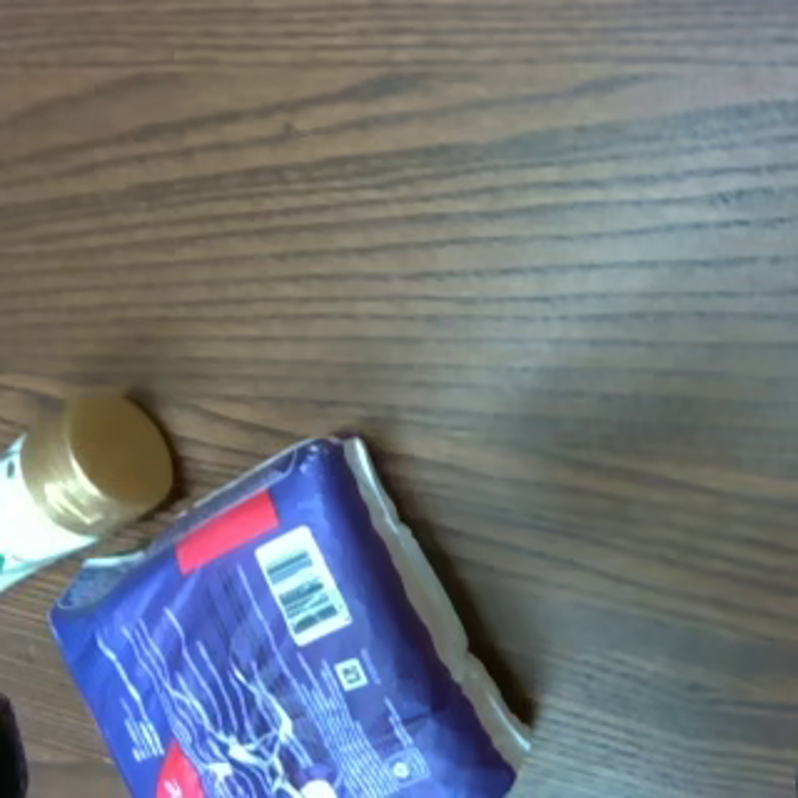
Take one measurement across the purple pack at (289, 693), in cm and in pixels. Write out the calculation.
Real size ~ 12.7 cm
Endpoints: (127, 785), (451, 602)
Size in the image = sqrt((451 - 127)**2 + (785 - 602)**2) = 372 px
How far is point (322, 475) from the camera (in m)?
0.244
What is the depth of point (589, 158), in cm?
25.7
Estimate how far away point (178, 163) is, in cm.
30.1
